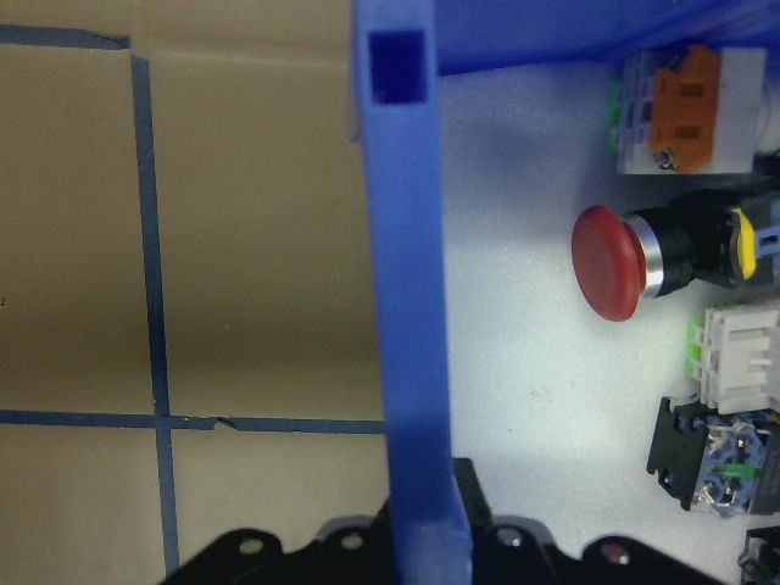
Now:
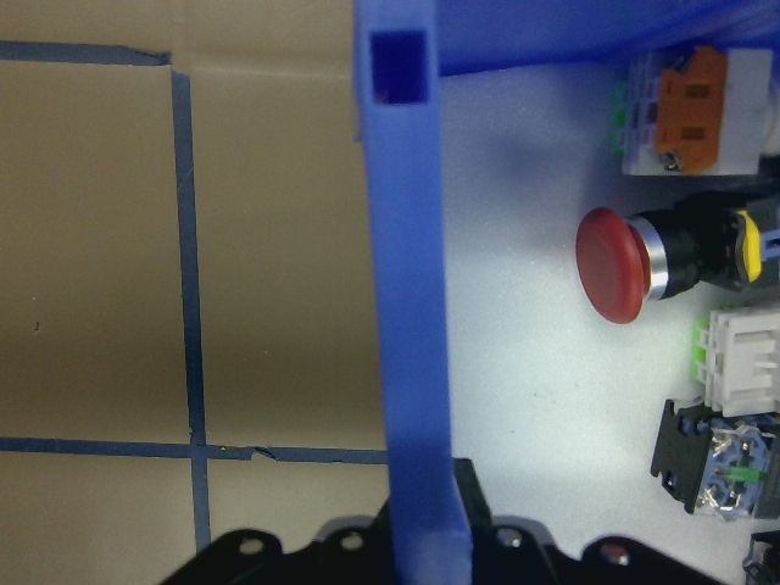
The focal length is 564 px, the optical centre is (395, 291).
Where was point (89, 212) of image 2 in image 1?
[51, 191]
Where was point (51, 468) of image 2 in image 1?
[18, 439]
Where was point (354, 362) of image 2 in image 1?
[311, 337]
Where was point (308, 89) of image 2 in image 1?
[265, 75]
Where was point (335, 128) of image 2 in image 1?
[292, 113]
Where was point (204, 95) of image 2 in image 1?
[163, 79]
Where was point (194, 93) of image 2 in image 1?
[154, 76]
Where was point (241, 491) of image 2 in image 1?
[204, 460]
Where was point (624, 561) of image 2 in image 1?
on the gripper
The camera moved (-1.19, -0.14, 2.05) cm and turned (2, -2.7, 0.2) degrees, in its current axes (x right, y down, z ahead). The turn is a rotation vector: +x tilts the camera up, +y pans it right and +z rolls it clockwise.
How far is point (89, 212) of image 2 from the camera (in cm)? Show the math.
Same point in image 1: (51, 191)
Lens distortion: small
With the camera's turn undone = (51, 191) rotated by (-2, 2.7, -0.2) degrees = (88, 215)
Shift in y = 215 - 212 = 3 px, too small to triangulate
Depth ≈ 33.0 cm
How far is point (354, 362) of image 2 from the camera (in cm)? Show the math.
Same point in image 1: (311, 337)
Lens distortion: small
With the camera's turn undone = (311, 337) rotated by (-2, 2.7, -0.2) degrees = (338, 357)
Shift in x = 338 - 354 = -16 px
Pixels from centre = 338 - 395 = -57 px
Depth = (focal length * move right - pixels from centre * move ahead) / shift = (564 * (-1.19) - (-57) * 2.05) / (-16) = (-671.16 - (-116.85)) / (-16) = -554.31 / (-16) = 34.6 cm
